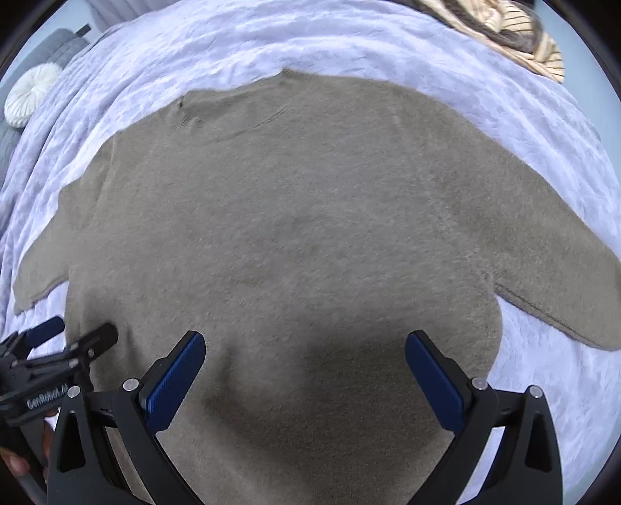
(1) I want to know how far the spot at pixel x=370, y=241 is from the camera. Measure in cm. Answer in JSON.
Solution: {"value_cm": 15.1}
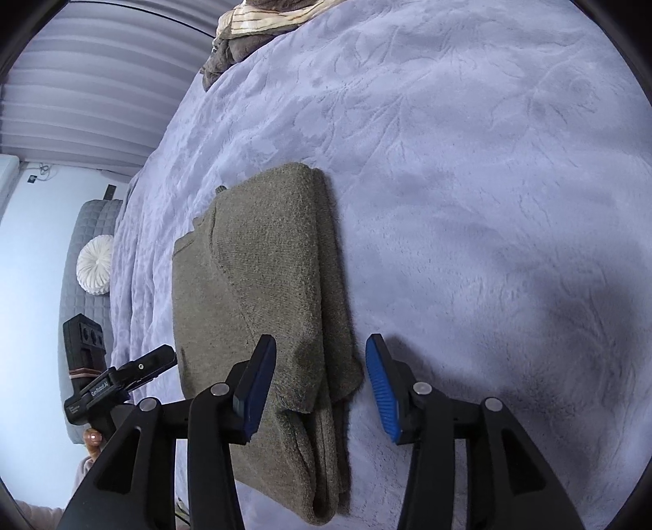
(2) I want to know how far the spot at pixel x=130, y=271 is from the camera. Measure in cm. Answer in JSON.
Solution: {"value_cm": 86.3}
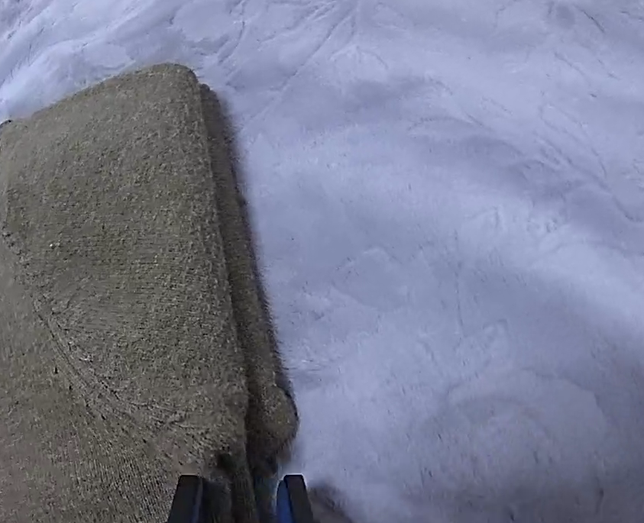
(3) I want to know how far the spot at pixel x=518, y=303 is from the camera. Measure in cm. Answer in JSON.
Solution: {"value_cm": 11.5}
